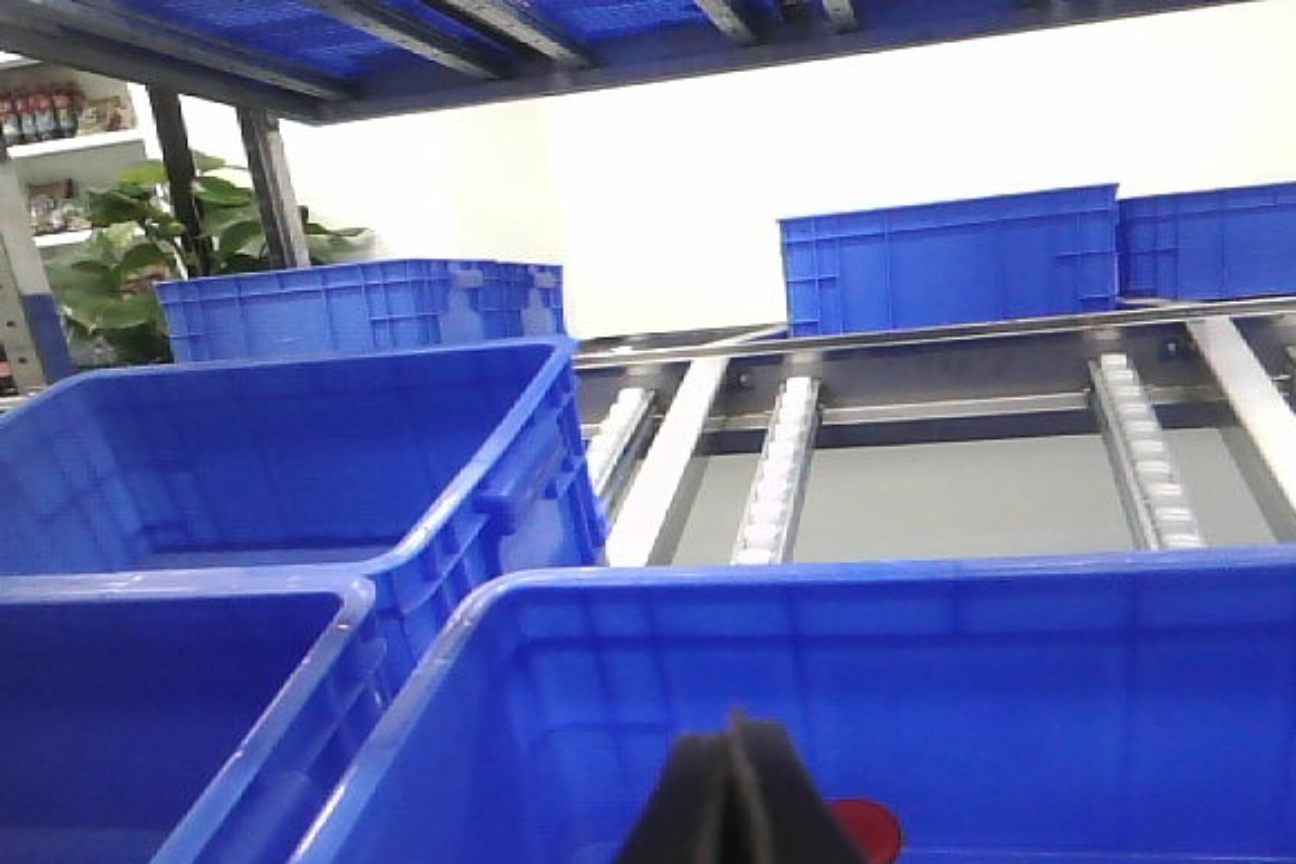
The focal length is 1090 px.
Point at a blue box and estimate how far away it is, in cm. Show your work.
Location: (1024, 255)
Opposite edges: (785, 278), (1116, 246)
Span in pixels = √((1116 - 785)² + (278 - 246)²) = 333 px
Real span ≈ 40.2 cm
Distance from the camera = focal length × real span / span in pixels = 1090 × 40.2 / 333 = 131.6 cm
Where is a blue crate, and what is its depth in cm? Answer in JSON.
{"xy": [369, 306], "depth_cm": 154.8}
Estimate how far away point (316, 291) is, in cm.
154.2
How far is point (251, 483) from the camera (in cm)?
86.9
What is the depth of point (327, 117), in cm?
196.9
